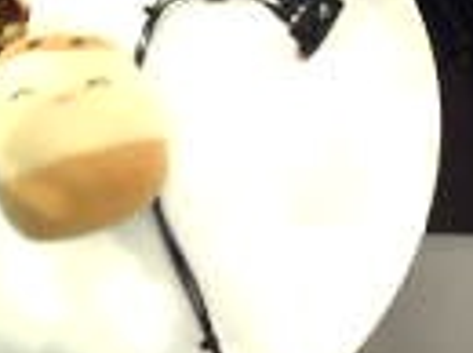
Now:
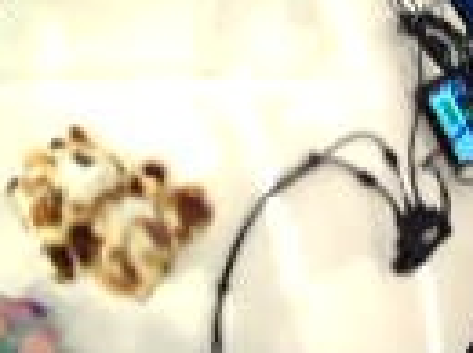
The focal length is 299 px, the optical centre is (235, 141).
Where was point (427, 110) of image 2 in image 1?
out of view
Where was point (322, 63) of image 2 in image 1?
out of view
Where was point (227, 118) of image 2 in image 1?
out of view
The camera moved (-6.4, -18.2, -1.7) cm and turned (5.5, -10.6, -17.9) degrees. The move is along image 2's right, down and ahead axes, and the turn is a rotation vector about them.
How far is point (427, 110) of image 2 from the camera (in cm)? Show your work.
In image 1: out of view, so can't triangulate
Estimated depth ~ 35.2 cm
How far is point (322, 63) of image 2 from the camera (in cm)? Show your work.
In image 1: out of view, so can't triangulate
Estimated depth ~ 33.5 cm
